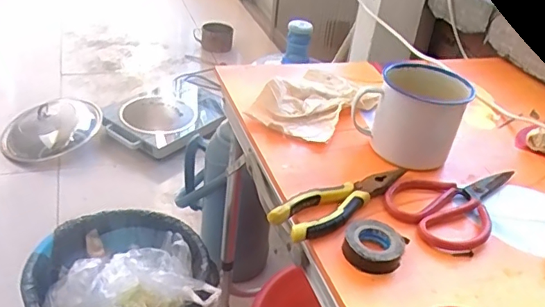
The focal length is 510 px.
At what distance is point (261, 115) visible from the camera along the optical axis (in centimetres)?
64.2

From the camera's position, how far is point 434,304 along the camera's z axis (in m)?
0.44

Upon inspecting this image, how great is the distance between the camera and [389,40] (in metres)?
1.11

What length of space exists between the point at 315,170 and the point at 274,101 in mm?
118

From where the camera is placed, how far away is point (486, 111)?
74.5 cm

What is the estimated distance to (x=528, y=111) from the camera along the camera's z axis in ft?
2.51

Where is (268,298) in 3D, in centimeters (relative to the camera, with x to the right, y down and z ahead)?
(-0.7, 27.3, 96.8)

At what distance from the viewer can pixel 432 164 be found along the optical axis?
61.2 cm

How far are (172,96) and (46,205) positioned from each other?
612 mm

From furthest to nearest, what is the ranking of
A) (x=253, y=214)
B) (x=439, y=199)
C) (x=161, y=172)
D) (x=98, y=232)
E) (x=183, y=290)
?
(x=161, y=172) → (x=253, y=214) → (x=98, y=232) → (x=183, y=290) → (x=439, y=199)

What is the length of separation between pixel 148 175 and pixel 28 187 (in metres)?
0.32

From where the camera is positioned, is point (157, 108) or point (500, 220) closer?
point (500, 220)

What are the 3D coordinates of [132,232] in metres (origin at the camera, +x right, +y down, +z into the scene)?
(-0.254, 0.142, 0.926)

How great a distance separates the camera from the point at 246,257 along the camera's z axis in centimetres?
107.7

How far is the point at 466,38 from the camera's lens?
3.315 ft

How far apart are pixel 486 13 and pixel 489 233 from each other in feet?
1.79

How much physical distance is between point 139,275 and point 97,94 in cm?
104.8

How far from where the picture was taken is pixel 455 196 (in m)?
0.56

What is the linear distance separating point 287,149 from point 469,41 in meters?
0.59

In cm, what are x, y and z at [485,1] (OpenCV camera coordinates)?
(38.0, -27.2, 91.8)

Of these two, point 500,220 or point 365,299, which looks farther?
point 500,220

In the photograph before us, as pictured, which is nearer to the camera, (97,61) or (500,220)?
(500,220)

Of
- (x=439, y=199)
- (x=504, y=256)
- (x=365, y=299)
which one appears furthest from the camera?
(x=439, y=199)
